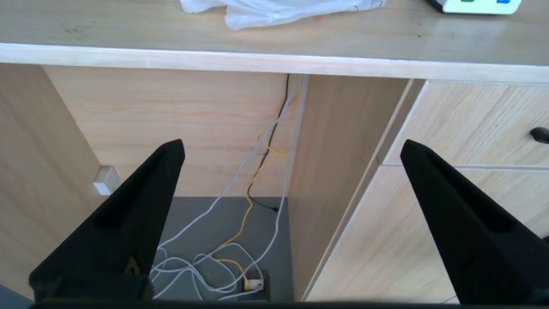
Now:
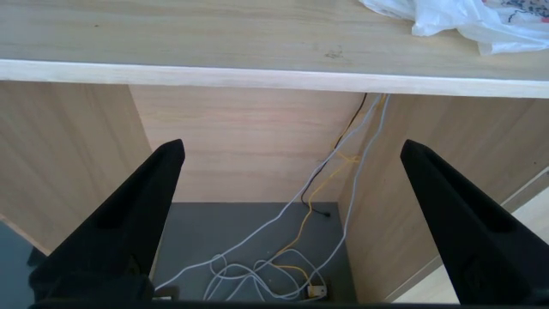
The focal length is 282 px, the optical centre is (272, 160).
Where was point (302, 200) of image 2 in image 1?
[247, 195]
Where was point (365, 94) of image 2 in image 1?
[288, 85]
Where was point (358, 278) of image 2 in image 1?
[294, 273]
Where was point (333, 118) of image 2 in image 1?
[262, 111]
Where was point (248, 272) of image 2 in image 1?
[186, 265]
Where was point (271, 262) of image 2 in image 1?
[211, 255]
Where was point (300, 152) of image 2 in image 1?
[237, 145]
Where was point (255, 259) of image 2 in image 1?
[196, 253]
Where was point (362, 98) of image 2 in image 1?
[285, 89]
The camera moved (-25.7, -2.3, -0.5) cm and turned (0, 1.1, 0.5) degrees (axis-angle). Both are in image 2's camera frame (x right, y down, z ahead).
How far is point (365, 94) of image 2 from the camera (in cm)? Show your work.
Match in image 1: (288, 85)
Lens distortion: small
Without the rotation = (288, 85) rotated by (0, -1.1, -0.5) degrees = (282, 85)
Parallax in x = 282 - 365 = -83 px
Pixels from centre = 282 - 272 = 10 px
Depth = (focal length * move right - pixels from centre * move ahead) / parallax = (282 * (-25.7) - 10 * (-0.5)) / (-83) = (-7247.4 - (-5)) / (-83) = -7242.4 / (-83) = 87.3 cm
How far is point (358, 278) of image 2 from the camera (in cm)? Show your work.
Match in image 1: (294, 273)
Lens distortion: small
Without the rotation = (294, 273) rotated by (0, -1.1, -0.5) degrees = (290, 273)
Parallax in x = 290 - 358 = -68 px
Pixels from centre = 290 - 272 = 18 px
Depth = (focal length * move right - pixels from centre * move ahead) / parallax = (282 * (-25.7) - 18 * (-0.5)) / (-68) = (-7247.4 - (-9)) / (-68) = -7238.4 / (-68) = 106.4 cm
